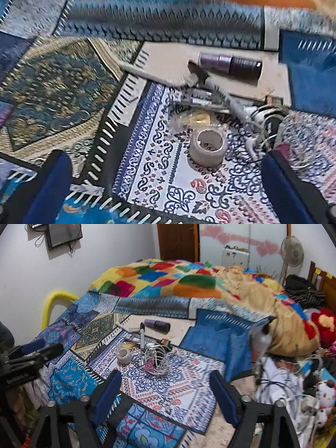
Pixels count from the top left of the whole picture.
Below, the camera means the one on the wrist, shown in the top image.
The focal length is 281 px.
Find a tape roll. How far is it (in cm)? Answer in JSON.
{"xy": [208, 146], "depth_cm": 28.5}
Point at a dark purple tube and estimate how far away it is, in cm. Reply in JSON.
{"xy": [229, 62], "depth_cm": 35.7}
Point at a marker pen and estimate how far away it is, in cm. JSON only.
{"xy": [221, 91], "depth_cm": 32.3}
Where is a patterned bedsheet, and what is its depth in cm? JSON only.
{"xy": [202, 196], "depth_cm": 24.6}
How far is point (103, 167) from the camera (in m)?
0.26
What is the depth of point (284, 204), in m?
0.09
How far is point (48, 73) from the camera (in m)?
0.36
